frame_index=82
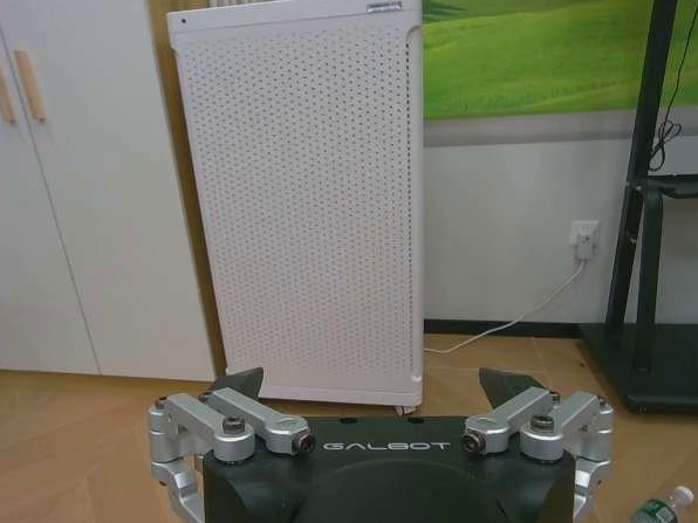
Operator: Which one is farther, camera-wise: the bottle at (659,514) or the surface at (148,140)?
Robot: the surface at (148,140)
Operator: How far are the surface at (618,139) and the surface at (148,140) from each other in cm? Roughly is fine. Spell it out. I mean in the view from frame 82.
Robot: one hundred thirty-six centimetres
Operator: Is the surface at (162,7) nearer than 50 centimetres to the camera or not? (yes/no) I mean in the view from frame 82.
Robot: no
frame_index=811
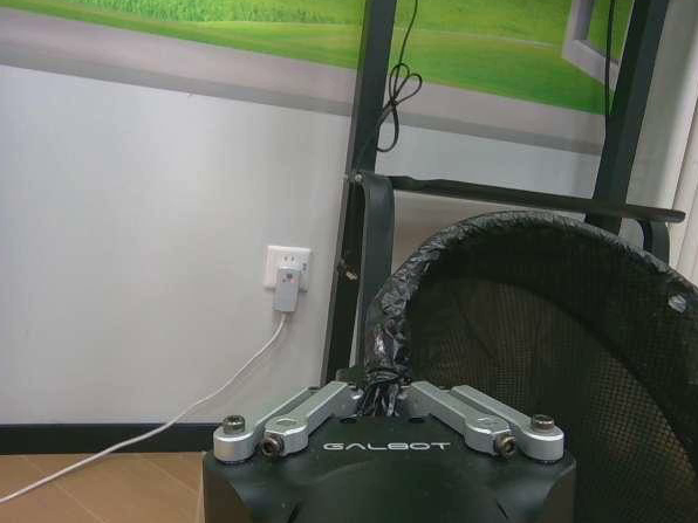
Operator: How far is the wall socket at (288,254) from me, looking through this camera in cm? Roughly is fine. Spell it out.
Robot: eighty-nine centimetres
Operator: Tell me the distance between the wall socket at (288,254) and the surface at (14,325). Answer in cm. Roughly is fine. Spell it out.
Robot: fifty centimetres
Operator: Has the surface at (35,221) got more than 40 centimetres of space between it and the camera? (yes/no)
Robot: yes
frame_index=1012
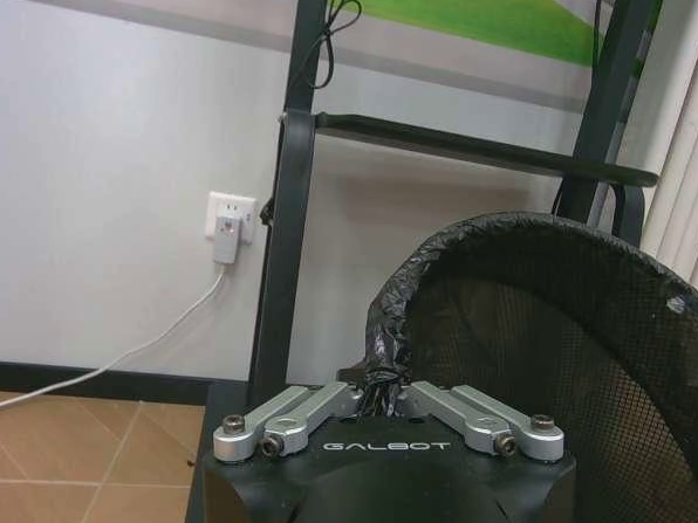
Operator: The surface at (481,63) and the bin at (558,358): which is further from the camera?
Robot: the surface at (481,63)
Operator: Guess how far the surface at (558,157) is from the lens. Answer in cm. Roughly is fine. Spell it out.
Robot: sixty centimetres
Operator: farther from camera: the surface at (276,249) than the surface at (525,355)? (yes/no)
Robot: yes
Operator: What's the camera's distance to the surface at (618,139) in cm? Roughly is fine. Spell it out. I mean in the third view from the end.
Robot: one hundred forty centimetres
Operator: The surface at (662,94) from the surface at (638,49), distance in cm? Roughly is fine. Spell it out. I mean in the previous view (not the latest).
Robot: thirteen centimetres
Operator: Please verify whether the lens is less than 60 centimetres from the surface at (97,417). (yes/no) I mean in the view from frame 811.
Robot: no
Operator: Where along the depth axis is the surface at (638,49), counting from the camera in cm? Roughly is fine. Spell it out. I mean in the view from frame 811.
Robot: eighty-five centimetres
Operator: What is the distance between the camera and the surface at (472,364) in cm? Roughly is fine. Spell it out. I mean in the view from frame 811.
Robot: twenty-eight centimetres
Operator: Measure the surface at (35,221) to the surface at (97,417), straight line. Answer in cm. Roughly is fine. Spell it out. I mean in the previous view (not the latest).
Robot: thirty-eight centimetres
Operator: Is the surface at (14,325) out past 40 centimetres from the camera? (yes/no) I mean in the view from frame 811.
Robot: yes
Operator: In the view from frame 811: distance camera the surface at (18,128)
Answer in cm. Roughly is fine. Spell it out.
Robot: seventy-five centimetres
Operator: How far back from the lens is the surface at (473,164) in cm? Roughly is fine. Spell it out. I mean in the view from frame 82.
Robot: one hundred fifty-one centimetres
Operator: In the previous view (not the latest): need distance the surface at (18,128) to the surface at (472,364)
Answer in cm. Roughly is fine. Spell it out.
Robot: eighty-three centimetres
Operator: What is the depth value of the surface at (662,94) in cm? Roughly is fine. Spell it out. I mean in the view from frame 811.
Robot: ninety-two centimetres
